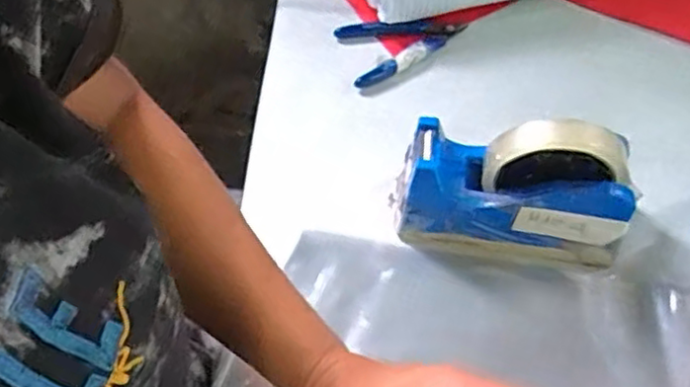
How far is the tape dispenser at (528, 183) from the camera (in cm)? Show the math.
Edge pixels: (396, 183), (638, 196)
Physical size across the line of sight ≈ 16.8 cm
Size in pixels = sqrt((638 - 396)^2 + (196 - 183)^2) = 242 px
Focal length ≈ 670 px
Depth = focal length * physical size / size in pixels = 670 * 16.8 / 242 = 46.5 cm
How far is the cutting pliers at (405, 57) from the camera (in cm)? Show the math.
Edge pixels: (333, 33), (466, 25)
Physical size across the line of sight ≈ 12.1 cm
Size in pixels = sqrt((466 - 333)^2 + (33 - 25)^2) = 133 px
Depth = focal length * physical size / size in pixels = 670 * 12.1 / 133 = 61.0 cm
